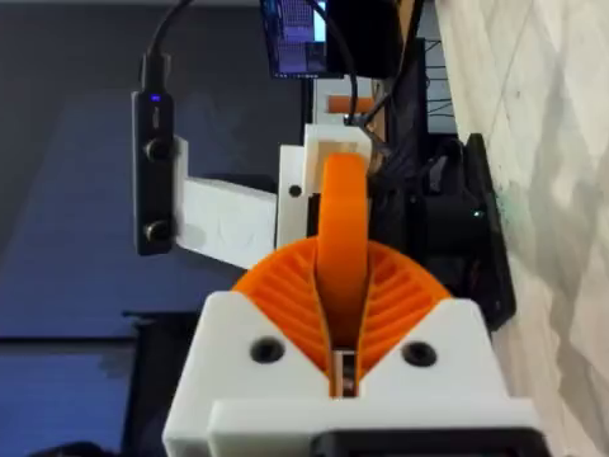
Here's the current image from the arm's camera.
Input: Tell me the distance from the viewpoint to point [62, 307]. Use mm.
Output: 2347 mm.
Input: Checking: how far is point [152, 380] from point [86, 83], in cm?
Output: 155.8 cm.
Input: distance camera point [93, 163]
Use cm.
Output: 243.5 cm.
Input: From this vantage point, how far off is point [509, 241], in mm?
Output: 414 mm.
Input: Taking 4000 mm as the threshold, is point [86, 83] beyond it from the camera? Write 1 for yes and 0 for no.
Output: 0
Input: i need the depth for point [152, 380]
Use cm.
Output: 220.7 cm.
